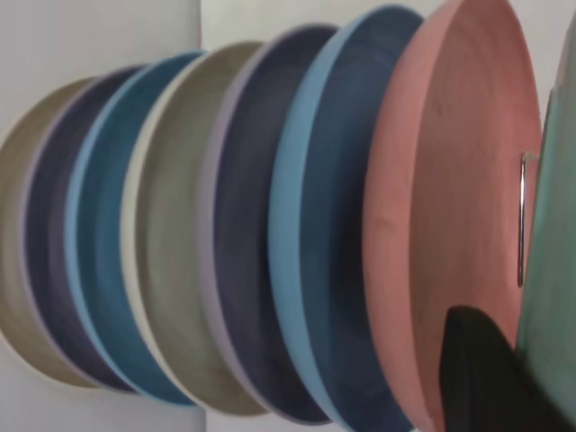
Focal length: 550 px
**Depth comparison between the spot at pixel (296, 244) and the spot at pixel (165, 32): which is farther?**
the spot at pixel (165, 32)

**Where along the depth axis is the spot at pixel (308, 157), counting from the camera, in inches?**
7.4 inches

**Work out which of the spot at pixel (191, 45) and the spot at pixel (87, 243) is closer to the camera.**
the spot at pixel (87, 243)

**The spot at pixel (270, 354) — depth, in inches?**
8.6 inches

